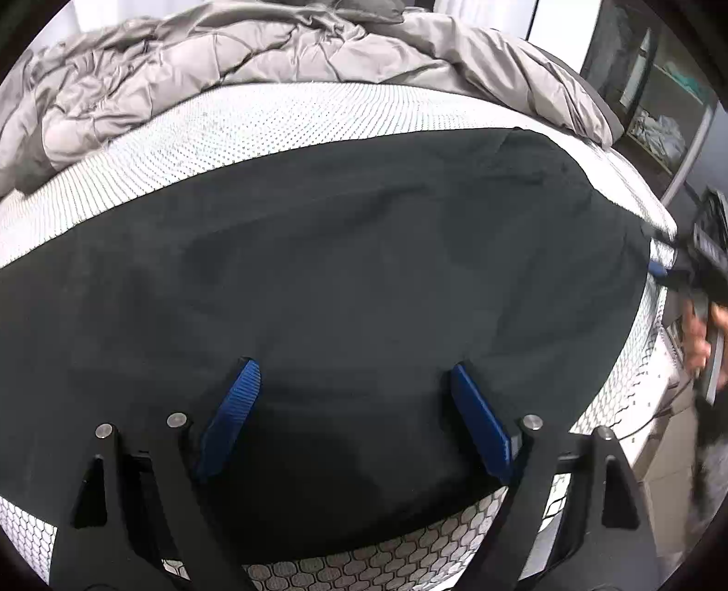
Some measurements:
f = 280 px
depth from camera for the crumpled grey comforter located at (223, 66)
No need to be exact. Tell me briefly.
Maybe 0.41 m.
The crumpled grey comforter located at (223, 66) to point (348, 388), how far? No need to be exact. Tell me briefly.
Looks like 0.69 m.
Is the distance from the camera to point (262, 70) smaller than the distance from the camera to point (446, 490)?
No.
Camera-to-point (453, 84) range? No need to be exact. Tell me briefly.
0.51 m from the camera.
